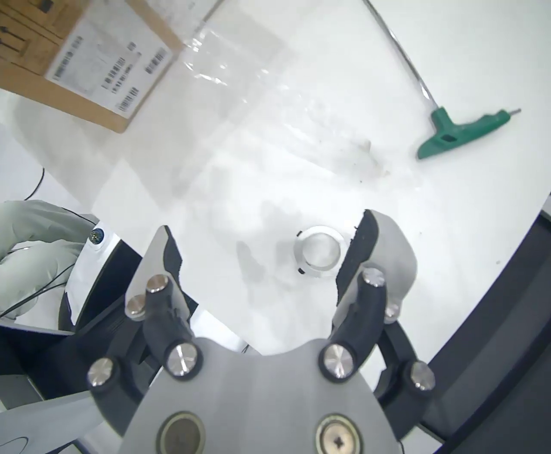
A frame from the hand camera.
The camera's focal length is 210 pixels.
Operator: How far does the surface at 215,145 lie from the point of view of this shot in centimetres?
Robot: 23.4 cm from the camera.
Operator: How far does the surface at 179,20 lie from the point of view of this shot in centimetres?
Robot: 21.0 cm from the camera.
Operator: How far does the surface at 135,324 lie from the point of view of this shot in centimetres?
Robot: 8.0 cm from the camera.
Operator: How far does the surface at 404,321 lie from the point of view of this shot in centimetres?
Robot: 18.3 cm from the camera.
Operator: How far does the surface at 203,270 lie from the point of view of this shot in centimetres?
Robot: 24.1 cm from the camera.
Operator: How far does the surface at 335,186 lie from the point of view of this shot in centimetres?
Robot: 19.8 cm from the camera.
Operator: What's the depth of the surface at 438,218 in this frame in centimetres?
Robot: 17.4 cm, roughly.
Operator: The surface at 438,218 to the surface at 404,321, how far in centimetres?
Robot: Best guess: 10.0 cm.
